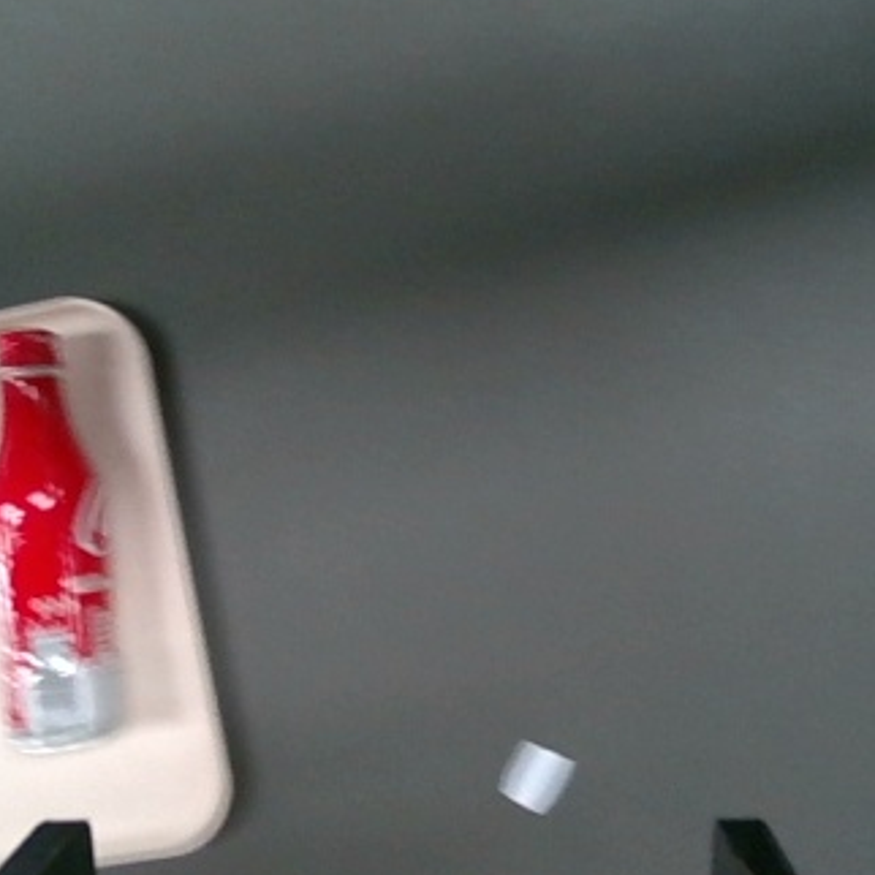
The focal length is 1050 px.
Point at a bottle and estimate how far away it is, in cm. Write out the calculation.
Location: (47, 539)
Endpoints: (30, 328), (62, 746)
Size in pixels = sqrt((62 - 30)^2 + (746 - 328)^2) = 419 px
Actual size ≈ 19.1 cm
Depth = focal length * actual size / size in pixels = 1050 * 19.1 / 419 = 47.9 cm
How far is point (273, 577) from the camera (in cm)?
49.4
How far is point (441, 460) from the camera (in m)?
0.49
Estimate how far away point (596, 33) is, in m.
0.47
